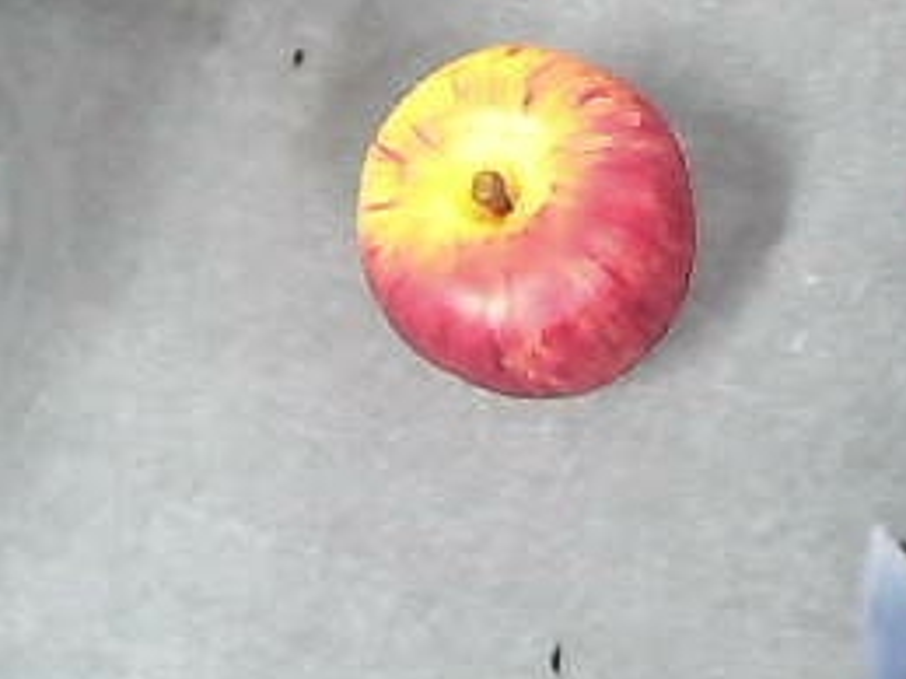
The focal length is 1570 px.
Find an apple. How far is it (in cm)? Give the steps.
Pixel: (529, 215)
Opposite edges: (526, 47), (526, 397)
Size in the image = 397 - 47 = 350 px
True size ~ 7.1 cm
Depth = focal length * true size / size in the image = 1570 * 7.1 / 350 = 31.8 cm
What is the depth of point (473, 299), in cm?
31.0
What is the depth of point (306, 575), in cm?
36.0
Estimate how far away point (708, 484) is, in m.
0.346
